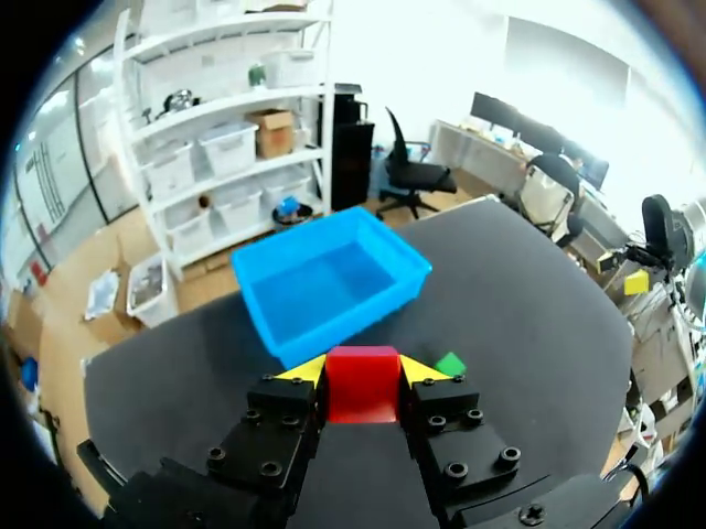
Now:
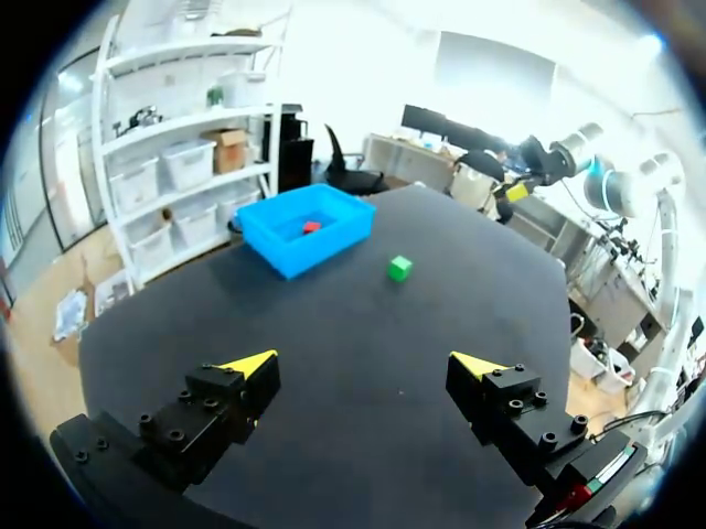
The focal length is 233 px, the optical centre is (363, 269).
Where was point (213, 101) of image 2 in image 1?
[254, 82]
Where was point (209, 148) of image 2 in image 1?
[249, 132]
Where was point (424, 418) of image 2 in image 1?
out of view
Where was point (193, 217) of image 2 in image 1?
[235, 204]
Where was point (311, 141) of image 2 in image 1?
[371, 125]
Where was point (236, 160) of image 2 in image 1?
[283, 144]
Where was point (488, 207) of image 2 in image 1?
[558, 221]
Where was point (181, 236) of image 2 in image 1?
[222, 222]
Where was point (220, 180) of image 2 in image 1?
[264, 165]
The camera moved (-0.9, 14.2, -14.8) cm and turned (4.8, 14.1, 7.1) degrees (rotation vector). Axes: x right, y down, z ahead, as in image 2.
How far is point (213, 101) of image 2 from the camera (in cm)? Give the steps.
Match in image 1: (254, 82)
Lens distortion: too large to triangulate
Depth by eye ≈ 86.3 cm
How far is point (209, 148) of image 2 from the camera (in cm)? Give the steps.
Match in image 1: (249, 132)
Lens distortion: too large to triangulate
Depth by eye ≈ 93.1 cm
